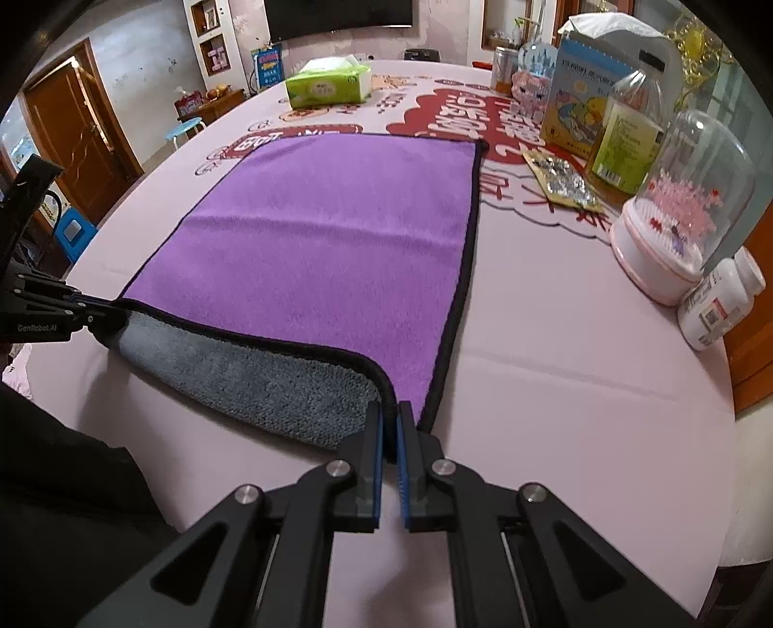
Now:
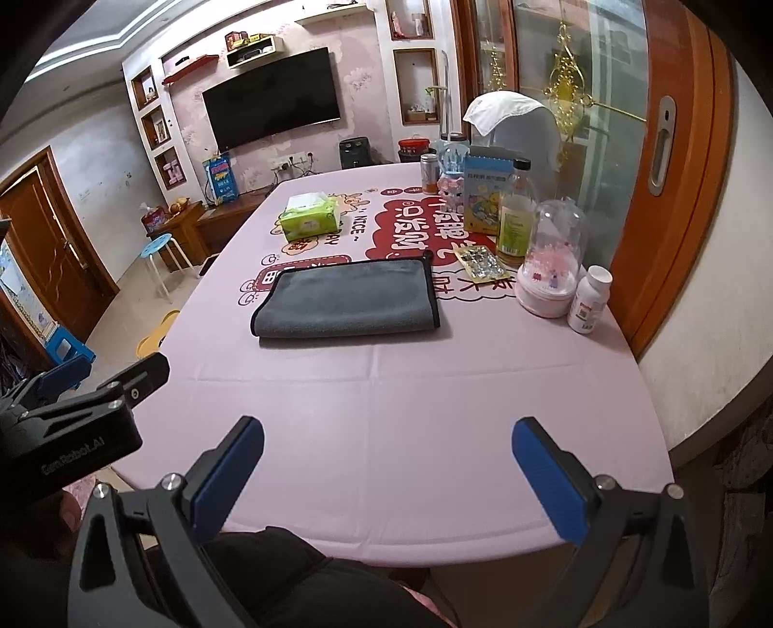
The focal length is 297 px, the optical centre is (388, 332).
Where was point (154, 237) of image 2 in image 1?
[184, 120]
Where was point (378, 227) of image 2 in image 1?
[417, 106]
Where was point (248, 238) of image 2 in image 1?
[250, 107]
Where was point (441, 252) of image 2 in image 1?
[501, 148]
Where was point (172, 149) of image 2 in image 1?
[220, 36]
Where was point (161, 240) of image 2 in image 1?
[189, 123]
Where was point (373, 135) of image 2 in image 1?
[445, 52]
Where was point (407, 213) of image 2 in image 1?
[463, 102]
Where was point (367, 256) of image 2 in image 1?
[388, 130]
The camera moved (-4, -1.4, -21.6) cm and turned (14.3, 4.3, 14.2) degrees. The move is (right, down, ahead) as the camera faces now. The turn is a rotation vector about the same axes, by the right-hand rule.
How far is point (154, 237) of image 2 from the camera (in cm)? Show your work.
Same point in image 1: (184, 120)
Lens distortion: too large to triangulate
Estimated depth ~ 198.1 cm
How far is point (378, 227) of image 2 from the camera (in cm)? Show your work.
Same point in image 1: (417, 106)
Lens distortion: too large to triangulate
Estimated depth ~ 67.2 cm
